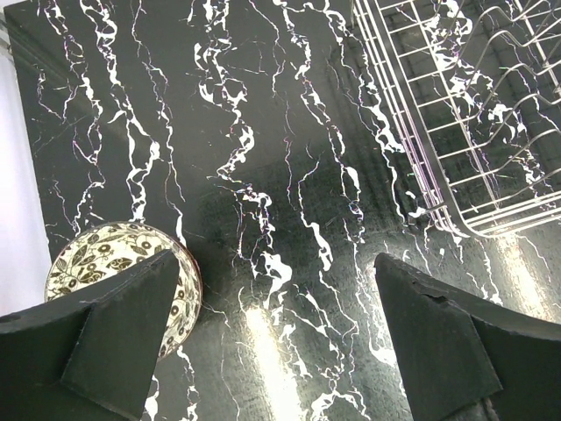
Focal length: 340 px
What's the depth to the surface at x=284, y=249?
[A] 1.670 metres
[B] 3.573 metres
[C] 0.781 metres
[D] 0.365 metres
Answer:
D
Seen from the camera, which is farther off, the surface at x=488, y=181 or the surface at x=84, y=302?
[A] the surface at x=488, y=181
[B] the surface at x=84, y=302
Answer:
A
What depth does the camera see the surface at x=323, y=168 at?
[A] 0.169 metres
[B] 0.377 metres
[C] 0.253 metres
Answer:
B
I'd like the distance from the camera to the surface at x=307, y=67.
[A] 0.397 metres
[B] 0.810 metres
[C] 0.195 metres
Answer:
A
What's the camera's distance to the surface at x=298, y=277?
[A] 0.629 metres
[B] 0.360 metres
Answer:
B
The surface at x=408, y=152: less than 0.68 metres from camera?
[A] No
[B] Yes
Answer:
B
